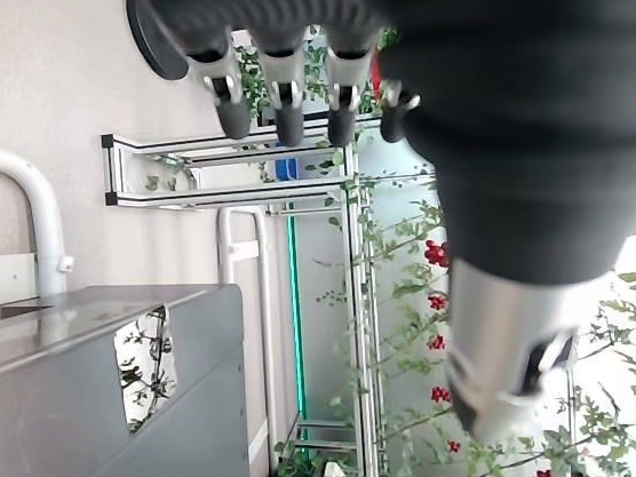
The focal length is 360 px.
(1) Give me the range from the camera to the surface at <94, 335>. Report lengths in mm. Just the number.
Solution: 301
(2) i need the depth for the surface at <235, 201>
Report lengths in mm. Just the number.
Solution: 878
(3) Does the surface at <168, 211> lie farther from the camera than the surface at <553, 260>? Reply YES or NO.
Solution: YES.
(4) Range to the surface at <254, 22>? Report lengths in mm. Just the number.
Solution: 82
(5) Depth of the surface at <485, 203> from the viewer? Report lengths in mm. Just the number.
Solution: 62
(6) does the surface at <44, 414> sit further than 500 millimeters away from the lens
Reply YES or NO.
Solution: NO.
